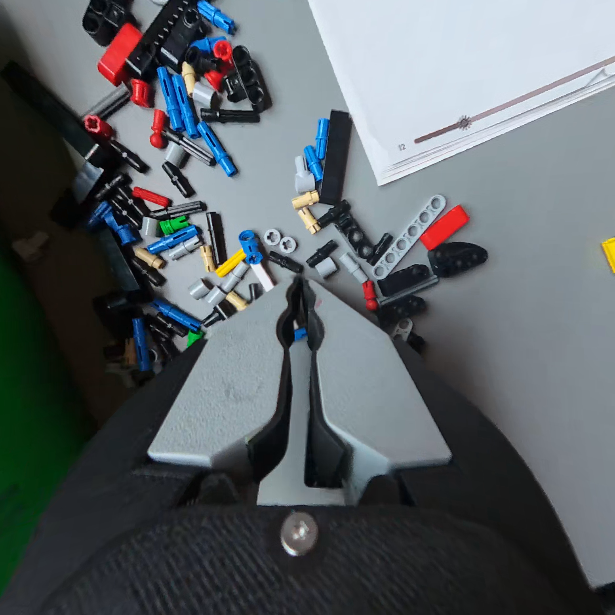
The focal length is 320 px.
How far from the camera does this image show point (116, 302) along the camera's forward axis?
0.13 meters

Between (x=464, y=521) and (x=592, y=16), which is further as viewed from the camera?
(x=592, y=16)

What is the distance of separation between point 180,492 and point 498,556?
53 millimetres

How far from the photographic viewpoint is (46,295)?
149 millimetres

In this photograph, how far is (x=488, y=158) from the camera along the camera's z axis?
0.15 m

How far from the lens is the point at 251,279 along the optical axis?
0.501 ft

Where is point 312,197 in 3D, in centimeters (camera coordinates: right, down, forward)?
(0.2, -4.9, 14.3)

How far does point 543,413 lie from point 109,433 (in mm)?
199

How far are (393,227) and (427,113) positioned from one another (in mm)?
50

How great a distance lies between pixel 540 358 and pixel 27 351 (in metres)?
0.24

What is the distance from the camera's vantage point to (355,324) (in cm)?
10.2

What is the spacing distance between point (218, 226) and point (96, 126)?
2.55 inches

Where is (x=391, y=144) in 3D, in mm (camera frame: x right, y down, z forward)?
(37, -72, 143)

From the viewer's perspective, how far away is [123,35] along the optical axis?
0.13 metres

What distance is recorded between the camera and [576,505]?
0.18 m

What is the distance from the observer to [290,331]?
11.0 centimetres

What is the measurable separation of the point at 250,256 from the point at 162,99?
0.254 ft

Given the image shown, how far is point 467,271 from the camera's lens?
6.20 inches

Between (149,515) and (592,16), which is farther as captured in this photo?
(592,16)

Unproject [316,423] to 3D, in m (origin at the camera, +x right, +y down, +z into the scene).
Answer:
(0.002, 0.027, 0.073)
